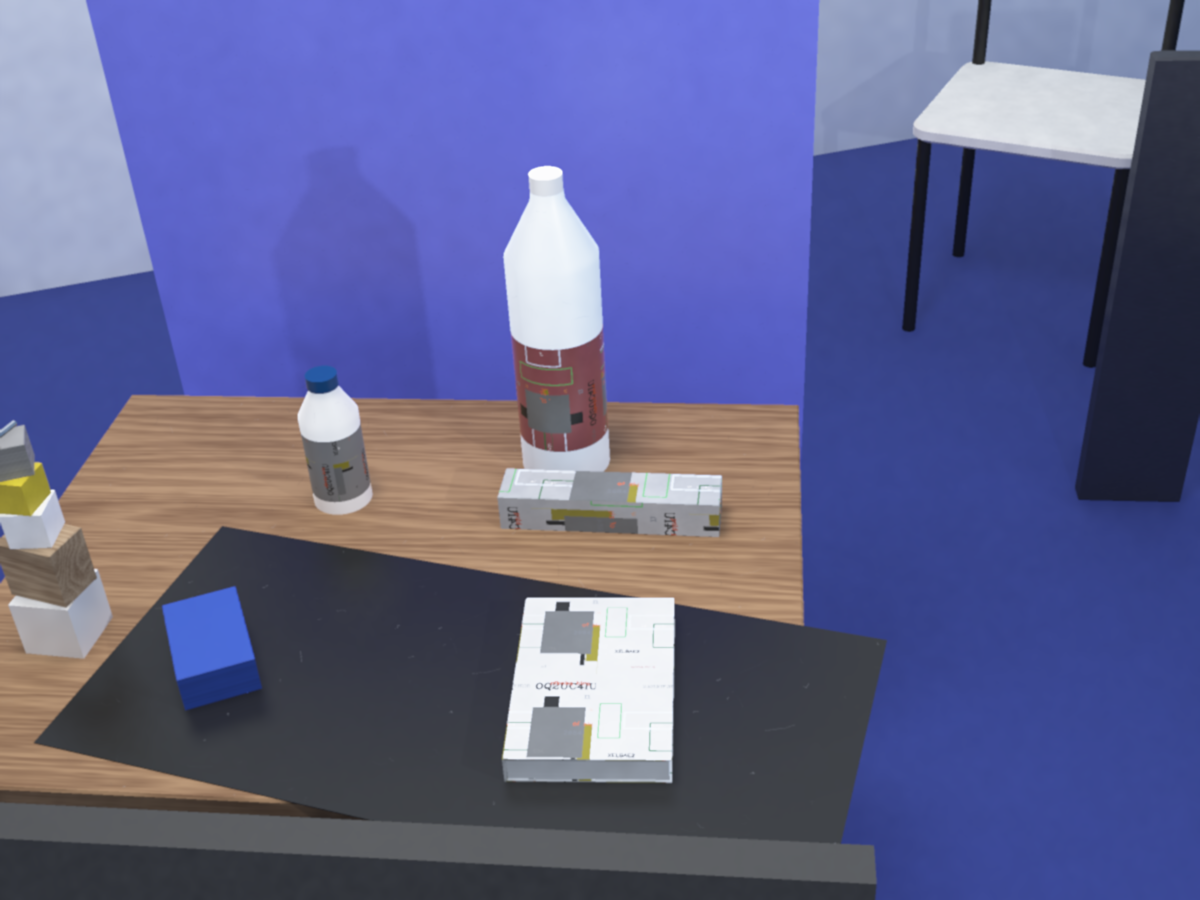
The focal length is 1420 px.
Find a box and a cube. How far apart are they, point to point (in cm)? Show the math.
Box: pixel (210, 648), depth ≈ 117.4 cm
Cube: pixel (62, 623), depth ≈ 120.4 cm
Gap across the image ≈ 13.5 cm
Depth gap = 120.4 − 117.4 = 3.0 cm
Straight-line distance = √(gap across the image² + depth gap²) = √(13.5² + 3.0²) = 13.8 cm
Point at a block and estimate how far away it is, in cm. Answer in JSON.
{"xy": [49, 568], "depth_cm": 117.3}
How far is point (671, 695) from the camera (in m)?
1.118
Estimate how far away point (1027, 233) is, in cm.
340.2
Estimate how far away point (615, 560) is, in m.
1.302
